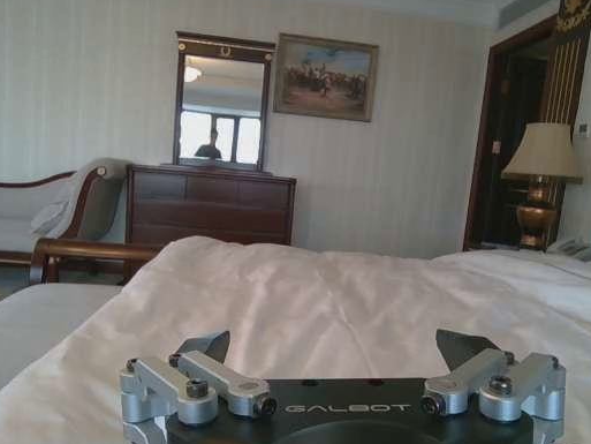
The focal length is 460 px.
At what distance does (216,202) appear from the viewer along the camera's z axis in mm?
3226

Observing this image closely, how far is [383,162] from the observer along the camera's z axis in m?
3.83

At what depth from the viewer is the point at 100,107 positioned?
355.1 centimetres

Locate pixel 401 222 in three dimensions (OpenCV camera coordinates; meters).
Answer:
(0.916, 0.001, 3.903)

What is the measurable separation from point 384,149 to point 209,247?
2.55 metres

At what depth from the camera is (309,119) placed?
373.1 centimetres

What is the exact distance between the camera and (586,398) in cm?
66.3

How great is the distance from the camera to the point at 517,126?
3.68 m

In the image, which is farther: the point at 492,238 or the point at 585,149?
the point at 492,238

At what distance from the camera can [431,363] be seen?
0.73 metres

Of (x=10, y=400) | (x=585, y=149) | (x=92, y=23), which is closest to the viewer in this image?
(x=10, y=400)

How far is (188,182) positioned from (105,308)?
244.0 cm

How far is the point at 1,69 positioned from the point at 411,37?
317.3 centimetres

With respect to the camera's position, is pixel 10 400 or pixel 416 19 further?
pixel 416 19

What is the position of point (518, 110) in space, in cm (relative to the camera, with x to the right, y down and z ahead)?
(183.4, -91.6, 368.3)

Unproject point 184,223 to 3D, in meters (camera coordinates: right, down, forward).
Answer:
(-0.774, 0.010, 3.220)

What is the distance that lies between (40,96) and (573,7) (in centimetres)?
372.5

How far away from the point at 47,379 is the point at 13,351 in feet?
2.16

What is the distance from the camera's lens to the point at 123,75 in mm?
3543

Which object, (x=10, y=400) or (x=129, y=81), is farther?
(x=129, y=81)

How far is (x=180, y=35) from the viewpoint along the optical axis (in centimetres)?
347.6

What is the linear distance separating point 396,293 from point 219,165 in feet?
8.92

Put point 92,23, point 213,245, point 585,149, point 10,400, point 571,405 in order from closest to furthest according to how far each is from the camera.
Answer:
point 10,400 → point 571,405 → point 213,245 → point 585,149 → point 92,23
